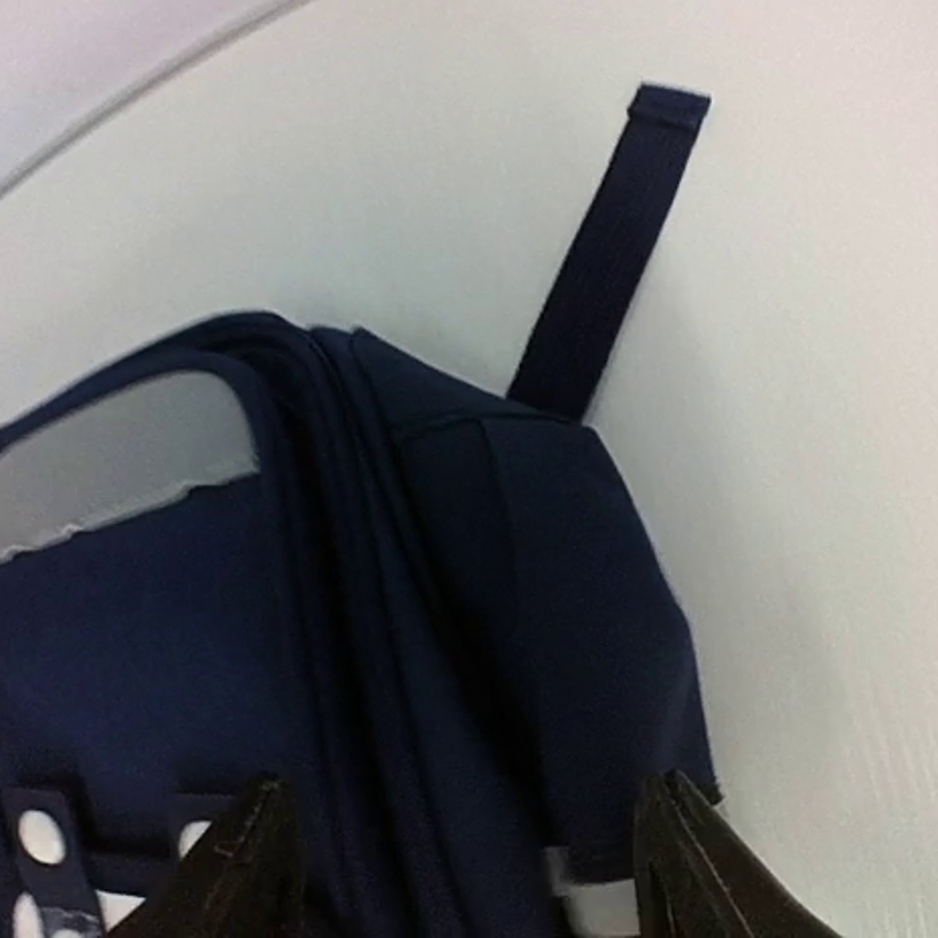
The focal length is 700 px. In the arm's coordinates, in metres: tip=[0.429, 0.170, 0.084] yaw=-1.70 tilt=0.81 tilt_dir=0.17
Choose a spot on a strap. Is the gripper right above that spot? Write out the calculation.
Strap: at (569, 346)
Going straight down, the gripper lands at: (520, 786)
Gap right in the picture ≈ 0.001 m
Gap up in the picture ≈ 0.110 m
Picture right, in the arm's axes = (cos(yaw), sin(yaw)) = (cos(-1.70), sin(-1.70)) = (-0.129, -0.992)
Picture up, in the arm's axes = (-sin(yaw), cos(yaw)) = (0.992, -0.129)
Move = gap right × picture right + gap up × picture up = 0.001 × (-0.129, -0.992) + 0.110 × (0.992, -0.129) = (0.109, -0.015) m
Target = tip + move = (0.429, 0.170) + (0.109, -0.015) = (0.538, 0.155) m
Distance to move = √(0.109² + (-0.015)²) = 0.110 m
Lined up (within 0.02 m)? 0.110 ≥ 0.02, so no
